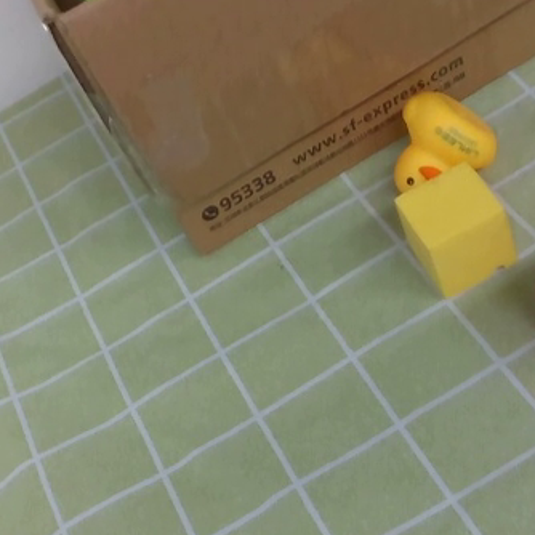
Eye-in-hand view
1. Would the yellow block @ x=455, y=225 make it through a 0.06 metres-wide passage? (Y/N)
Y
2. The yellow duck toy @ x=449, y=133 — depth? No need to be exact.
The range from the camera to the yellow duck toy @ x=449, y=133 is 0.44 metres.
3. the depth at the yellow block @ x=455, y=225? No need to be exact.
The depth of the yellow block @ x=455, y=225 is 0.41 metres.
